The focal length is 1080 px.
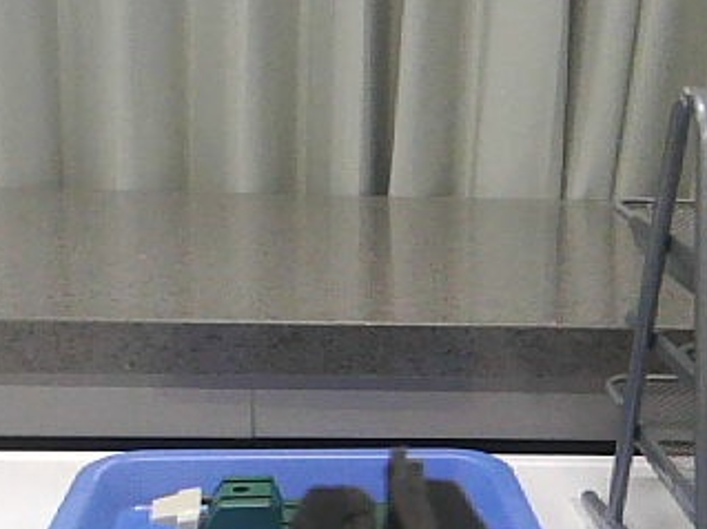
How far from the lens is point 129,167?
1.311 metres

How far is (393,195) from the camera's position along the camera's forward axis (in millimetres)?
1327

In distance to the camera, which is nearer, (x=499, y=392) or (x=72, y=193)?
(x=499, y=392)

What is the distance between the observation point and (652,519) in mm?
643

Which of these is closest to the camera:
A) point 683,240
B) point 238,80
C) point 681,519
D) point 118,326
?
point 683,240

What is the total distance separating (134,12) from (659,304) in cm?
83.4

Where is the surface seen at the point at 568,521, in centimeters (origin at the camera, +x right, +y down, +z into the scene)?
(13.2, 15.8, 66.1)

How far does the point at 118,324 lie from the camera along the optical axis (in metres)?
0.745

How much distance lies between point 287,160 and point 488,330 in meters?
0.653

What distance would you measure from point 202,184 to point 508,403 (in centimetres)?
68.7

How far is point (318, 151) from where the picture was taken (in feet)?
4.381

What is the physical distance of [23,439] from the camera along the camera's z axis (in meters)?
0.772

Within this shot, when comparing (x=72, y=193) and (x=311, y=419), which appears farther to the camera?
(x=72, y=193)

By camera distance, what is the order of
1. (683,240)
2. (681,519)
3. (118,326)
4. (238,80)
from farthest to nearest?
(238,80)
(118,326)
(681,519)
(683,240)

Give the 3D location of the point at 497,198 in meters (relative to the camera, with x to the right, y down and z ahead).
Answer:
(0.175, -0.081, 1.317)

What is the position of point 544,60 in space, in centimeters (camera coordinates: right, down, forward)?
(22.4, -23.9, 128.2)

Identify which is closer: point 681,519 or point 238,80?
point 681,519

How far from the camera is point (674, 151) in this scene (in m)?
0.524

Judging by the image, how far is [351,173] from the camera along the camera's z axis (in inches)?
51.92

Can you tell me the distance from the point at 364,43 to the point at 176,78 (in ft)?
0.771

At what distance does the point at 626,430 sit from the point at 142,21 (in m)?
0.861

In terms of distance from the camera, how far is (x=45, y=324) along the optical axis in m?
0.745

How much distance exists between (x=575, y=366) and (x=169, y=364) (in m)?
0.282
